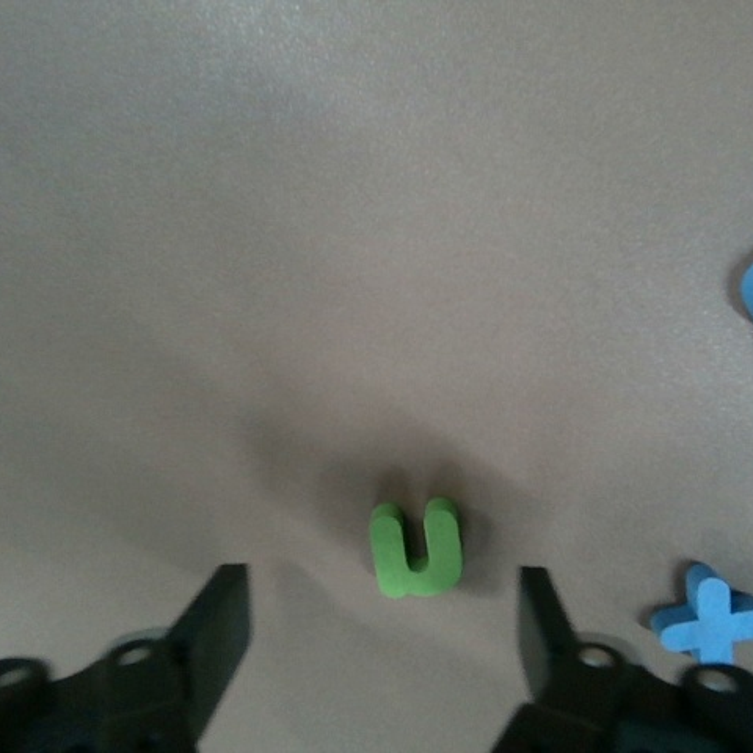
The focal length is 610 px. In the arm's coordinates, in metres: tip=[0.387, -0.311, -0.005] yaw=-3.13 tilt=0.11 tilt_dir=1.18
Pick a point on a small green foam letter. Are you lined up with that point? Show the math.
Small green foam letter: at (435, 573)
Spot straight below the gripper: (384, 604)
Error right in the picture ≈ 0.014 m
Error up in the picture ≈ 0.014 m
Picture right, in the arm's axes = (cos(yaw), sin(yaw)) = (cos(-3.13), sin(-3.13)) = (-1.000, -0.012)
Picture up, in the arm's axes = (-sin(yaw), cos(yaw)) = (0.012, -1.000)
Move = error right · picture right + error up · picture up = 0.014 · (-1.000, -0.012) + 0.014 · (0.012, -1.000) = (-0.014, -0.014) m
New position = tip + move = (0.387, -0.311) + (-0.014, -0.014) = (0.373, -0.325) m
Distance to move = √((-0.014)² + (-0.014)²) = 0.01980 m
Lined up (within 0.02 m)? 0.01980 < 0.02, so yes
